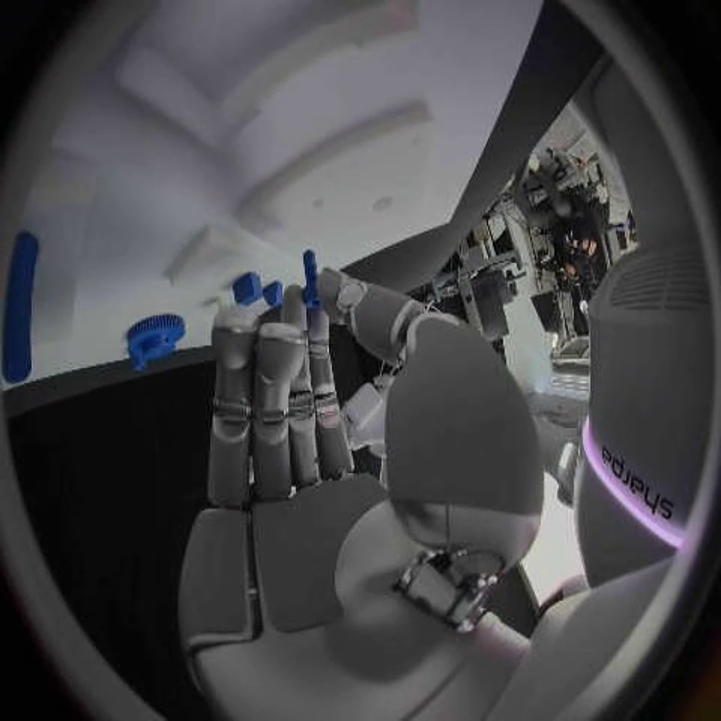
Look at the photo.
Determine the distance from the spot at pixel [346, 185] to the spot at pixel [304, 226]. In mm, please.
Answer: It's about 39 millimetres.
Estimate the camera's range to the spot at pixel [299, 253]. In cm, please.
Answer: The camera is 16.0 centimetres from the spot at pixel [299, 253].
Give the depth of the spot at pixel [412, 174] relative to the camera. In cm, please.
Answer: Roughly 11.3 centimetres from the viewpoint.
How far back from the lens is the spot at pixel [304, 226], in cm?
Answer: Its depth is about 12.5 centimetres.
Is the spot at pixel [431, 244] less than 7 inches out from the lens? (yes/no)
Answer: no
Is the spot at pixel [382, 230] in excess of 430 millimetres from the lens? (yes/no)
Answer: no
